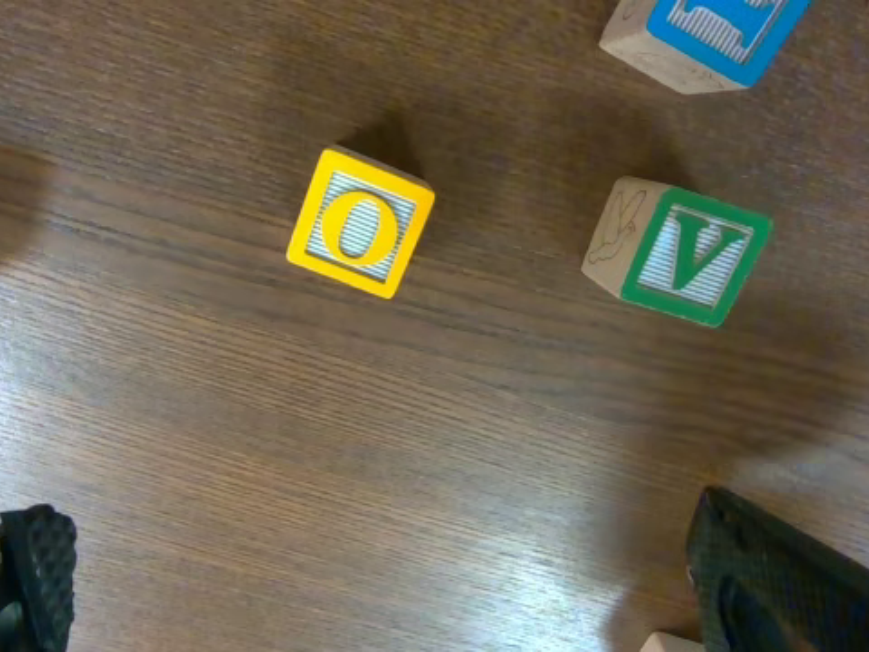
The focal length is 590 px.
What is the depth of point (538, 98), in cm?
16.7
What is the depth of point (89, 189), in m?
0.178
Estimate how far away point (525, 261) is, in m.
0.182
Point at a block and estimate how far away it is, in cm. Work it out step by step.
Location: (678, 243)
Edges: (597, 226), (747, 275)
Span in the image = √((747 − 597)² + (275 − 226)²) = 158 px
Real span ≈ 4.1 cm
Distance = focal length × real span ÷ span in the image = 590 × 4.1 ÷ 158 = 15.3 cm
